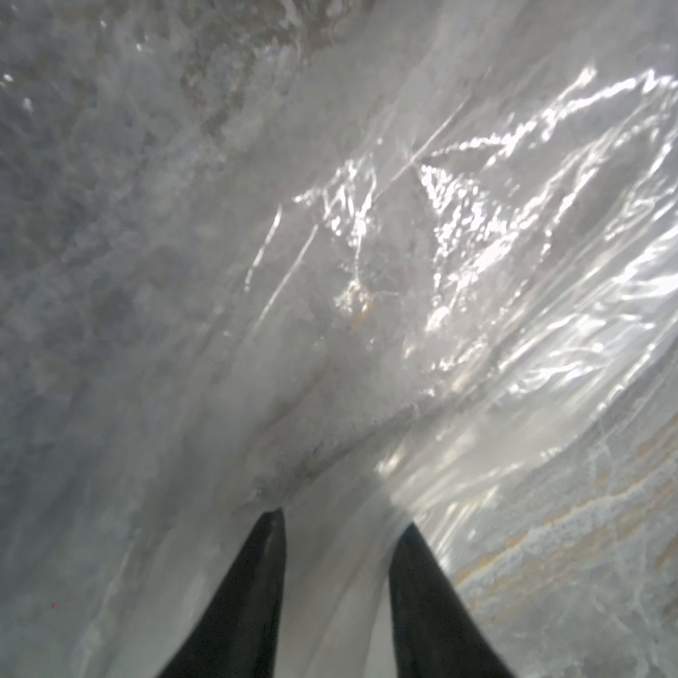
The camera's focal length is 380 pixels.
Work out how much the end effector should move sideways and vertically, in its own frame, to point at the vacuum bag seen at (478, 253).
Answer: Go 34 mm to the right and 61 mm up.
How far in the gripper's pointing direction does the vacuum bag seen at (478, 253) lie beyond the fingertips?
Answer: Looks like 28 mm.
